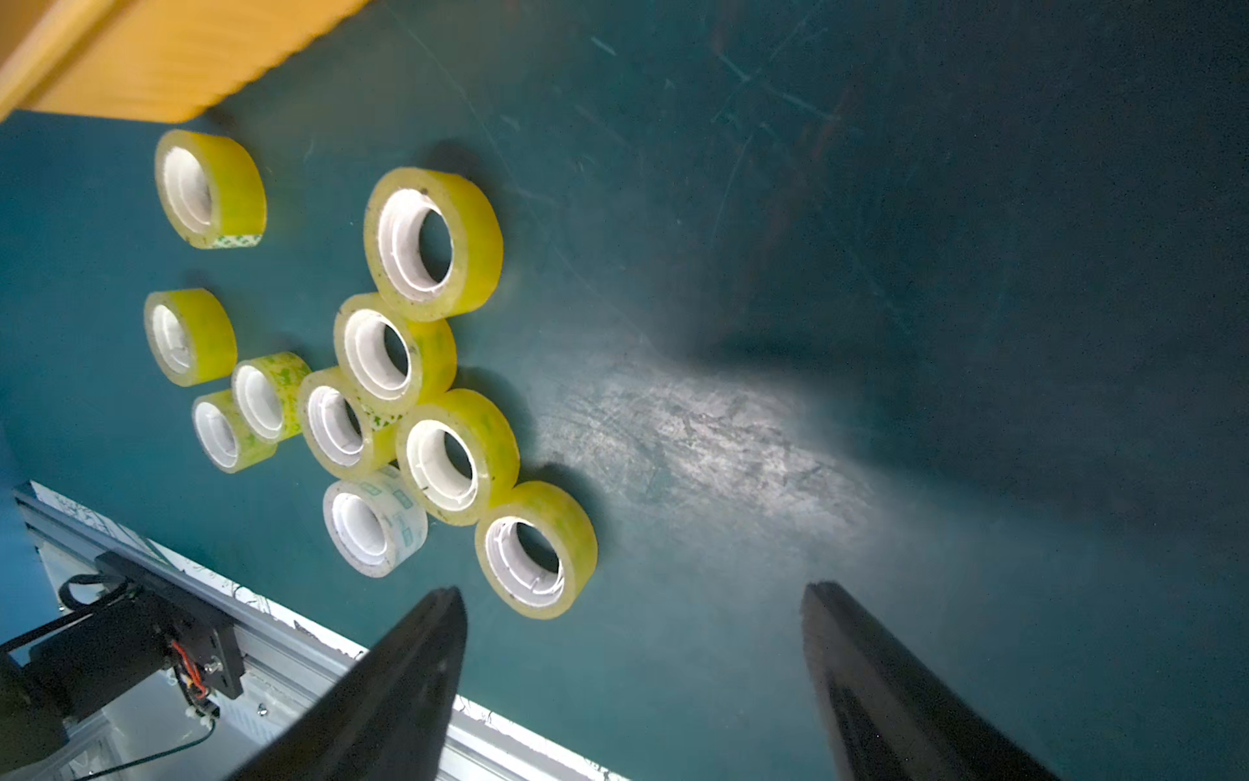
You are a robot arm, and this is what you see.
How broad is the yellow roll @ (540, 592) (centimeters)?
4.9
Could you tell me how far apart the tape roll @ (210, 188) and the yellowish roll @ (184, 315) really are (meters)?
0.072
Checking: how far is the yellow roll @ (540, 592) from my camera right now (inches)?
6.9
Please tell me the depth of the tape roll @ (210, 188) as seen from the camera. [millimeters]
191
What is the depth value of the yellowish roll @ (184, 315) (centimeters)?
22.3
